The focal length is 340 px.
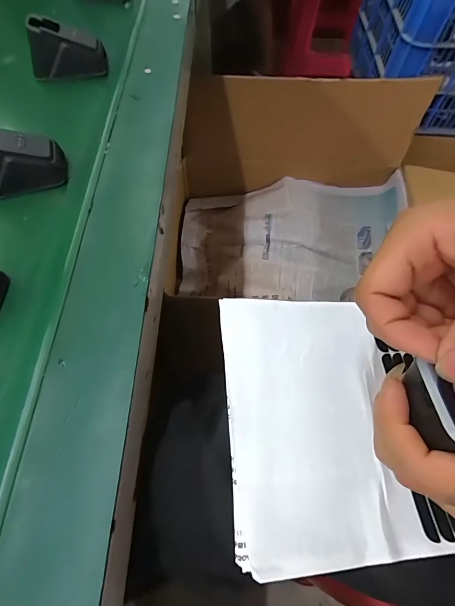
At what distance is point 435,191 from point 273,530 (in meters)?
0.813

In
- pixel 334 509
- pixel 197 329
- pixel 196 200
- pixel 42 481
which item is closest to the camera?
pixel 42 481

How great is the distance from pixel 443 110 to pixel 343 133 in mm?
259

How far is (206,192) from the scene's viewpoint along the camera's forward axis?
2.775 ft

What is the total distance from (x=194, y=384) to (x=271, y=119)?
0.540 metres

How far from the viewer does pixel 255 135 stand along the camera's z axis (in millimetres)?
719

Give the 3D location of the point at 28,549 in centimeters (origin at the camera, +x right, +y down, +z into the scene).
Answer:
(-9.1, 11.3, 15.4)

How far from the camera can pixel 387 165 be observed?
0.755 meters

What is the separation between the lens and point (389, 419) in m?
0.152

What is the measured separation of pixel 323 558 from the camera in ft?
0.589

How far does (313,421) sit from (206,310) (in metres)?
0.407

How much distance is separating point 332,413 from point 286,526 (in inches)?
2.88

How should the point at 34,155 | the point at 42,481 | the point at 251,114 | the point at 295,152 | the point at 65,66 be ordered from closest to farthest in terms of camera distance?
the point at 42,481
the point at 34,155
the point at 65,66
the point at 251,114
the point at 295,152

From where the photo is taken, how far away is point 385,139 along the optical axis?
706 millimetres

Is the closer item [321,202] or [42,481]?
[42,481]

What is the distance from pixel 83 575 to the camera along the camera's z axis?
15.5 centimetres

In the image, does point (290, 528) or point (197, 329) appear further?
point (197, 329)

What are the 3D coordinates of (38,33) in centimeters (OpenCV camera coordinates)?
(-17.2, -24.5, 30.6)

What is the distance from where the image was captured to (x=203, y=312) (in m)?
0.608

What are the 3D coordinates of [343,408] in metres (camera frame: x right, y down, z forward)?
(0.078, 0.071, 0.226)

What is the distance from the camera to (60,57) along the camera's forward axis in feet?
1.058

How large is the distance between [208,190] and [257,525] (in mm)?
776

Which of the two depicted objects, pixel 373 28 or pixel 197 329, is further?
pixel 373 28
